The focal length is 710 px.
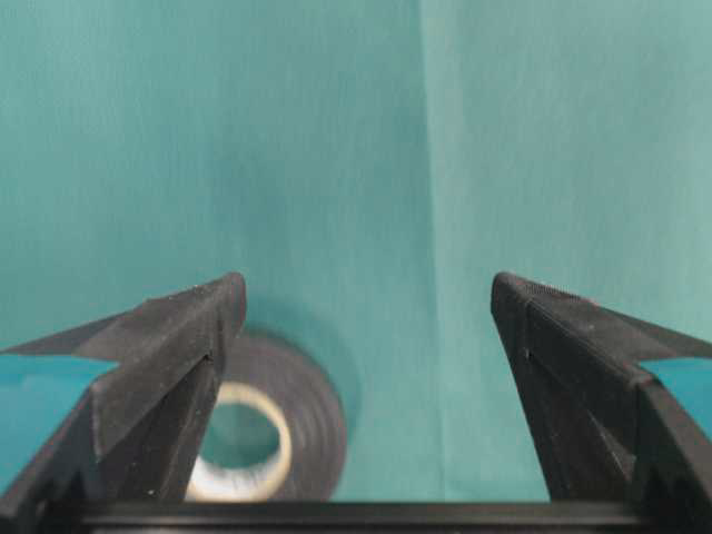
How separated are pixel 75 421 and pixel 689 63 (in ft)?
0.728

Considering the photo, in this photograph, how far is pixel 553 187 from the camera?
0.232 meters

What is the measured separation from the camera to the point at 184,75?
223 mm

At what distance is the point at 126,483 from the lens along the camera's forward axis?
0.126 metres

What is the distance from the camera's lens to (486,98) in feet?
0.752

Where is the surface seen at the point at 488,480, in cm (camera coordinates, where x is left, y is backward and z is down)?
(-4.9, -23.6, 7.3)

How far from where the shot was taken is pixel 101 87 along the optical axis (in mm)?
221

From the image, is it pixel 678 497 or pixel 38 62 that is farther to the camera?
pixel 38 62

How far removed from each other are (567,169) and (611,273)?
37mm

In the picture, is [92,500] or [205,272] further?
[205,272]

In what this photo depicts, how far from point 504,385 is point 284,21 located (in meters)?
0.138

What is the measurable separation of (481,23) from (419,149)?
45 mm

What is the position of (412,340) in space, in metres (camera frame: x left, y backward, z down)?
(-0.022, -0.232, 0.026)

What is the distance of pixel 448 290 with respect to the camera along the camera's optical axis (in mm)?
231

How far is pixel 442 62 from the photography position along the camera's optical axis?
228mm

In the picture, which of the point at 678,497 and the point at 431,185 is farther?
the point at 431,185

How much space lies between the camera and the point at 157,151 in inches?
8.79

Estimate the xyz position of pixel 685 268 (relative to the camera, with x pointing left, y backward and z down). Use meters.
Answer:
(-0.114, -0.236, 0.002)

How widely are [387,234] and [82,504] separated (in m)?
0.149

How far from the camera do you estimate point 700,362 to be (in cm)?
9.6
